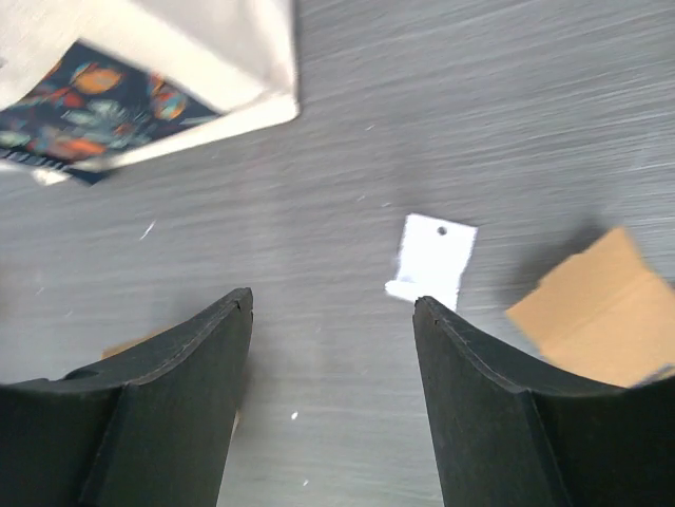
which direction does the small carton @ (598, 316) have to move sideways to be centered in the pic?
left

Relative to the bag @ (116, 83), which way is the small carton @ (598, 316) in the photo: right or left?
right

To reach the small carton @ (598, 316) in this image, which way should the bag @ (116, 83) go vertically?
down

